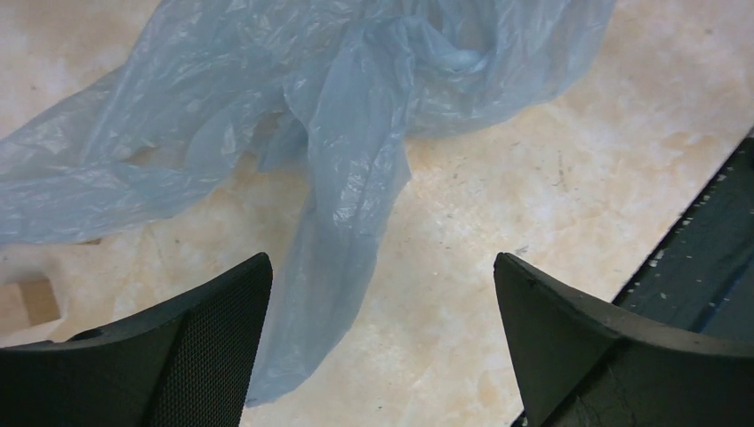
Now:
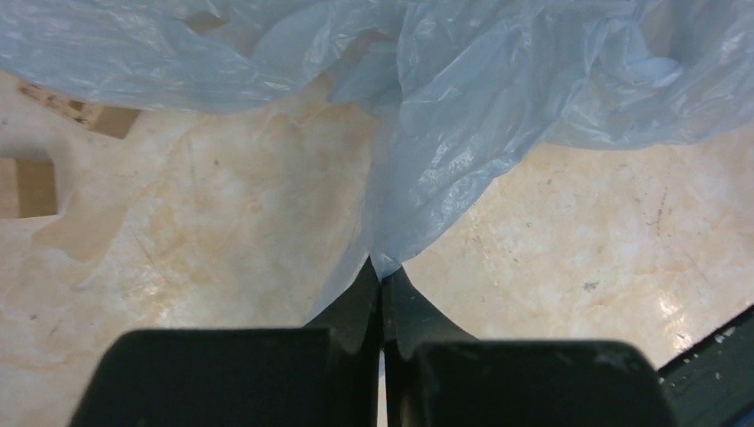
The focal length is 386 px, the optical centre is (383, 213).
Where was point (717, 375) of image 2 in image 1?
[663, 295]
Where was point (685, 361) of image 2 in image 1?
[630, 291]
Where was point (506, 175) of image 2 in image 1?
[416, 181]
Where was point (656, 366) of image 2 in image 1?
[606, 303]
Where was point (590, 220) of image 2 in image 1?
[502, 196]
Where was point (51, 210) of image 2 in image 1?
[55, 315]
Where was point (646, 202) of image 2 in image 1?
[546, 167]
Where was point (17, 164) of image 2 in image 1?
[20, 286]
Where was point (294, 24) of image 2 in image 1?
[206, 119]
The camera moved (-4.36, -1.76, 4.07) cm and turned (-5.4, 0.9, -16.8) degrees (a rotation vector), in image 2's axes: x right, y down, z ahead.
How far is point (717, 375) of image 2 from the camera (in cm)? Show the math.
In image 1: (663, 295)
Lens distortion: small
With the camera's turn undone = (663, 295) rotated by (5.4, -0.9, 16.8) degrees = (618, 331)
Disparity in x = 618 - 717 = -99 px
Pixels from centre = 618 - 383 = 235 px
Depth = (focal length * move right - pixels from centre * move ahead) / disparity = (386 * (-4.36) - 235 * 4.07) / (-99) = (-1682.96 - 956.45) / (-99) = -2639.41 / (-99) = 26.7 cm
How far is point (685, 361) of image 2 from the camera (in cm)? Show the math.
In image 1: (630, 291)
Lens distortion: small
With the camera's turn undone = (630, 291) rotated by (5.4, -0.9, 16.8) degrees = (589, 318)
Disparity in x = 589 - 685 = -96 px
Pixels from centre = 589 - 383 = 206 px
Depth = (focal length * move right - pixels from centre * move ahead) / disparity = (386 * (-4.36) - 206 * 4.07) / (-96) = (-1682.96 - 838.42) / (-96) = -2521.38 / (-96) = 26.3 cm
